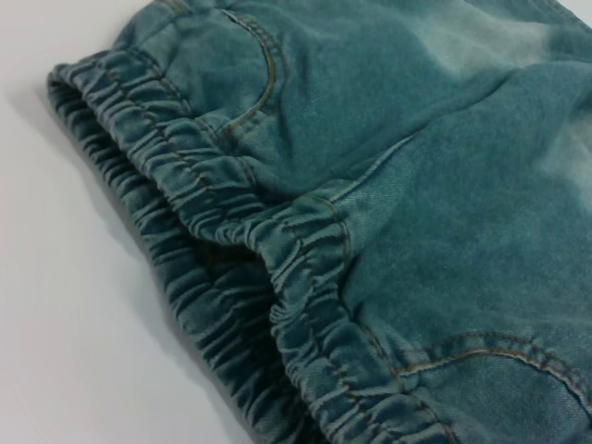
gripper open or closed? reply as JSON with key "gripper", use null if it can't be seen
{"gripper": null}
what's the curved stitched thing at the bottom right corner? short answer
a pocket opening
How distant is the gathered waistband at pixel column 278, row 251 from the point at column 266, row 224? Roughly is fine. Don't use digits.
one centimetre
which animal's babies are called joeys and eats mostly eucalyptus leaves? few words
the koala
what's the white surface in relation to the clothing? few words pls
underneath it
